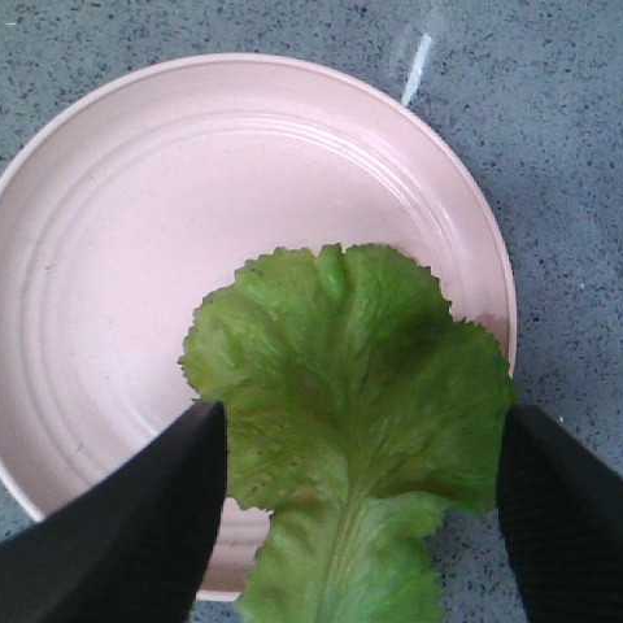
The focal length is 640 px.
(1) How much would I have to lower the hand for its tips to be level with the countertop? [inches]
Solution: 5.4 inches
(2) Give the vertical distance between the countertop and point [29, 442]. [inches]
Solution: 0.7 inches
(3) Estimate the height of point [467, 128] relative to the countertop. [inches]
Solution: 0.0 inches
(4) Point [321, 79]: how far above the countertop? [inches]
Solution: 1.1 inches
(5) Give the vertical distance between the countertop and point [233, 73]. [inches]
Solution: 1.0 inches
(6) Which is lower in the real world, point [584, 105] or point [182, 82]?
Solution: point [584, 105]
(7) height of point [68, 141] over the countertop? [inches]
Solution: 0.9 inches
